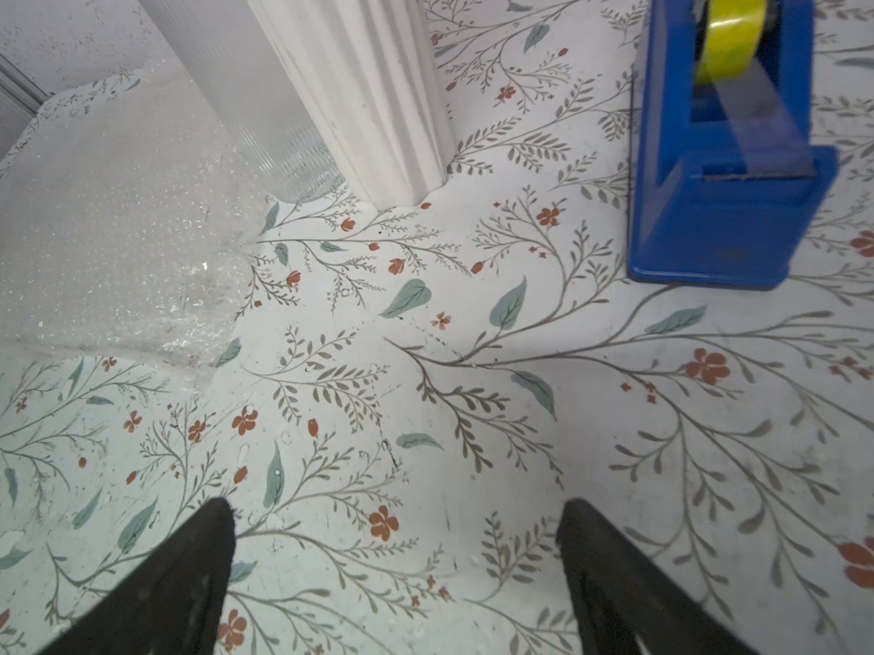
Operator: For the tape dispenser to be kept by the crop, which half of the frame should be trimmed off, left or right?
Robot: left
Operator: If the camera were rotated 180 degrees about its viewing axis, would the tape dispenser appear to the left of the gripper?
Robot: yes
